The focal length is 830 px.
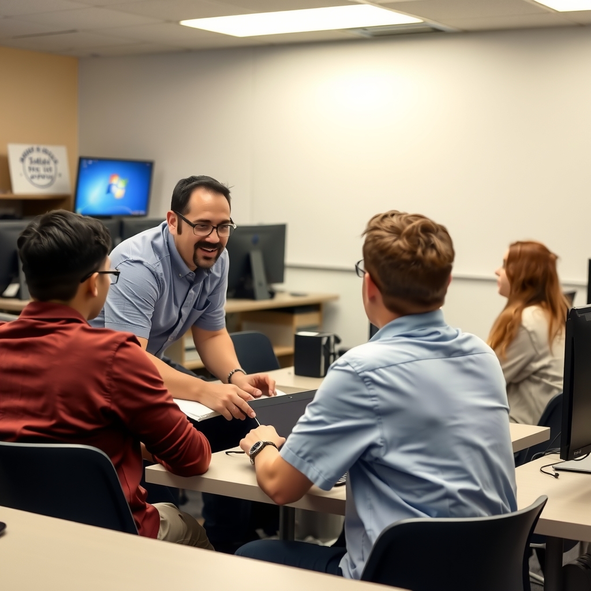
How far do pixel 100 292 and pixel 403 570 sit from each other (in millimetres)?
909

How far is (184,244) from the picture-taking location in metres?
2.83

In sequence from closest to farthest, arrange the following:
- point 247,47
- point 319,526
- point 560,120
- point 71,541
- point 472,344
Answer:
point 71,541 → point 472,344 → point 319,526 → point 560,120 → point 247,47

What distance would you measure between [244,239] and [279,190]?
946 mm

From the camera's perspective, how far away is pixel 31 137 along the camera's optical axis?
23.1 ft

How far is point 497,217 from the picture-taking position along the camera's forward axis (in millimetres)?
5480

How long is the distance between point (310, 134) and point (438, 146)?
103cm

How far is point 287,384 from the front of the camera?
3.25m

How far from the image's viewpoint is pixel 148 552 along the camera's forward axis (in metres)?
1.32

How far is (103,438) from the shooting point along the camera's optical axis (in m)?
1.83

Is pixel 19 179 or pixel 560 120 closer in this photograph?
pixel 560 120

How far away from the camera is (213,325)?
314cm

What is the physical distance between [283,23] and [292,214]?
146 cm

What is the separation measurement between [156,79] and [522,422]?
480 centimetres

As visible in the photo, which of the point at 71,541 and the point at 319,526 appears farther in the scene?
the point at 319,526

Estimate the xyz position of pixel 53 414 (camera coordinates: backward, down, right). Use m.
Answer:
(-1.77, 0.25, -0.52)

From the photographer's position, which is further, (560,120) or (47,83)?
(47,83)

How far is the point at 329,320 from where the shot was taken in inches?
247

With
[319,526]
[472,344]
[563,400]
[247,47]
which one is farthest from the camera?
[247,47]

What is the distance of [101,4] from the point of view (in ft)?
16.1

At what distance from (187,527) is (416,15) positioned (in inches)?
149

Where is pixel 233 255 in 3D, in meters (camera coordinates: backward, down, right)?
(-5.51, -0.27, -0.41)

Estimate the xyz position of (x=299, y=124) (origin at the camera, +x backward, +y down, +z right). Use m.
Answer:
(-6.24, -1.29, 0.03)
